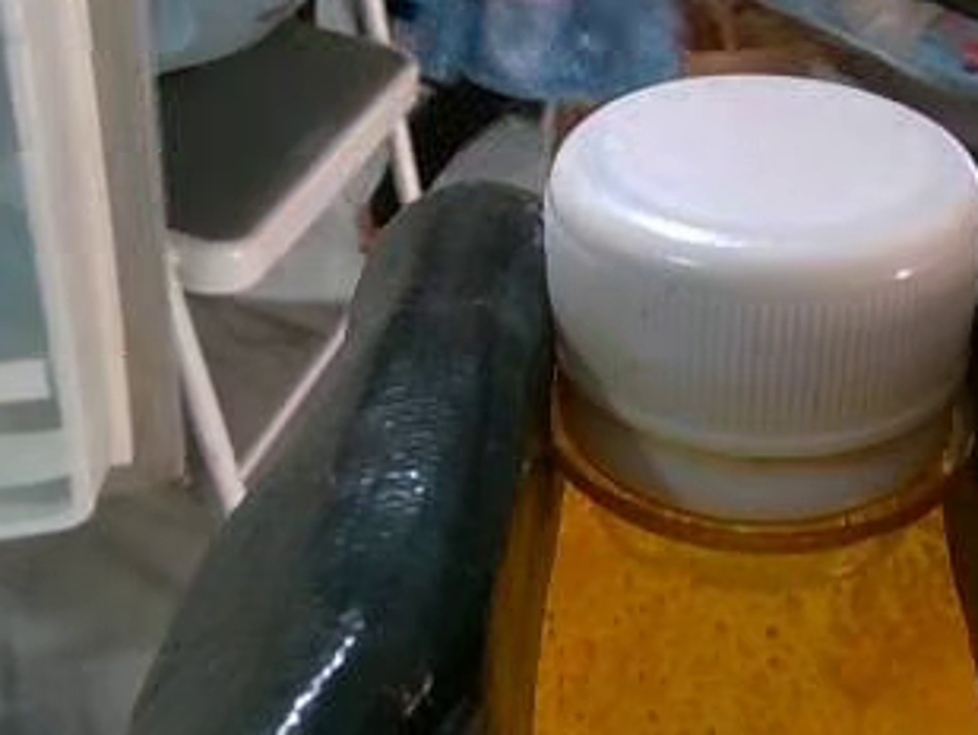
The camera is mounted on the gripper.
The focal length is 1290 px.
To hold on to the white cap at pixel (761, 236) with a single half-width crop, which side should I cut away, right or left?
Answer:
left
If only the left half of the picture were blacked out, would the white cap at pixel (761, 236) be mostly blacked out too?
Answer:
no
